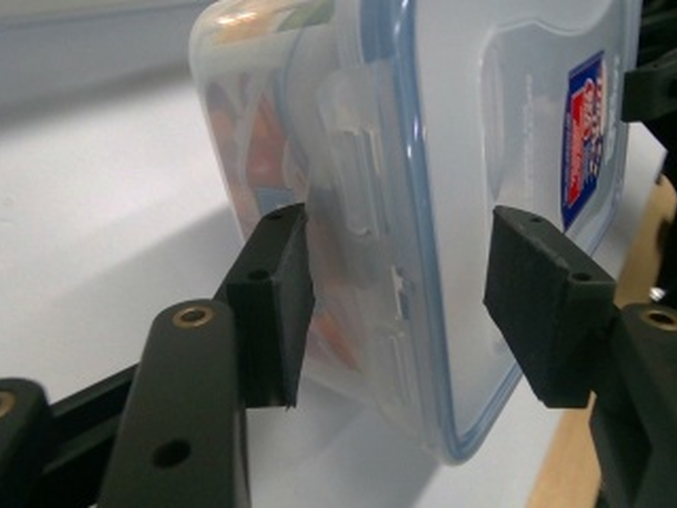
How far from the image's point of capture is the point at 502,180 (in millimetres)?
138

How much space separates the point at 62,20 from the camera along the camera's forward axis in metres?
0.184

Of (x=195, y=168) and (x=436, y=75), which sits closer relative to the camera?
(x=436, y=75)

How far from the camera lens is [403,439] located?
164 millimetres

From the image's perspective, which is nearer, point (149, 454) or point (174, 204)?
point (149, 454)

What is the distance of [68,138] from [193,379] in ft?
0.443

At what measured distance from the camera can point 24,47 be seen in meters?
0.171

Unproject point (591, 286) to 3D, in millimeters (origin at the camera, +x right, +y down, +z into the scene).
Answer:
(42, 6, 74)

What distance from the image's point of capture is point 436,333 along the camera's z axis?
0.108 metres

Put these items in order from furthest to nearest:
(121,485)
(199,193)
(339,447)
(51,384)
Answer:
(199,193), (339,447), (51,384), (121,485)

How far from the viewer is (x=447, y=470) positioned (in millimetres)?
165

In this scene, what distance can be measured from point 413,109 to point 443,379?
0.067 m

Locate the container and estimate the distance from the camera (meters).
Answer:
(472, 136), 0.112 meters

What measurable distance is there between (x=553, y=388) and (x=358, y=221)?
55 millimetres

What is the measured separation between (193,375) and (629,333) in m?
0.064

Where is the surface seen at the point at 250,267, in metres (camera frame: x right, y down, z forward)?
(-0.016, 0.003, 0.086)

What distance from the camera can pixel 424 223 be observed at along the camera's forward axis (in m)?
0.099

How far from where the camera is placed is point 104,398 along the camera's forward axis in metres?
0.073
